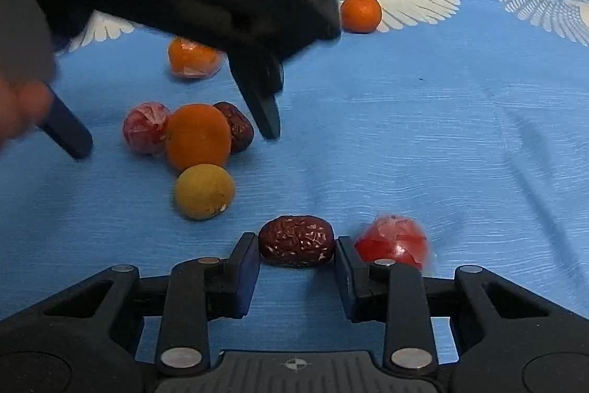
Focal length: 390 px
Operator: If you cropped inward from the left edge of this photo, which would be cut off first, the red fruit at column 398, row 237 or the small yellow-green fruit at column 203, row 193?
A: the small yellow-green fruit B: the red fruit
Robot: A
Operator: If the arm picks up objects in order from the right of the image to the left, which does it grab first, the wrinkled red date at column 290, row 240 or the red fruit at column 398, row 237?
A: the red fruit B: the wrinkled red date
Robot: A
